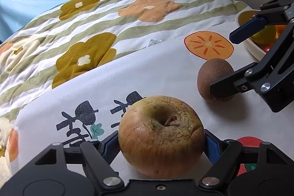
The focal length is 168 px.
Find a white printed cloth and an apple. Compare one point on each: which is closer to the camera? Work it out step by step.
White printed cloth: pixel (164, 78), depth ≈ 22.9 cm
Apple: pixel (161, 137), depth ≈ 11.0 cm
Depths: 11.0 < 22.9
Answer: apple
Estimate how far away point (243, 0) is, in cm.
89.1
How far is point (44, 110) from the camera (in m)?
0.203
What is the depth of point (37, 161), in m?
0.068
